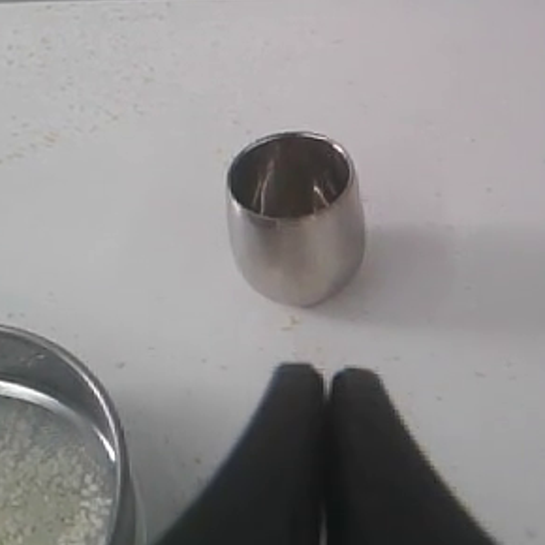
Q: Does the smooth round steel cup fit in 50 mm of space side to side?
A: nope
